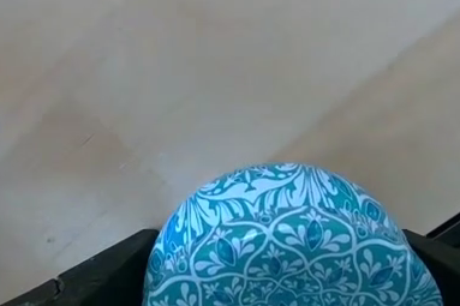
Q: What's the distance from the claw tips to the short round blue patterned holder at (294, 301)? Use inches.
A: 1.3 inches
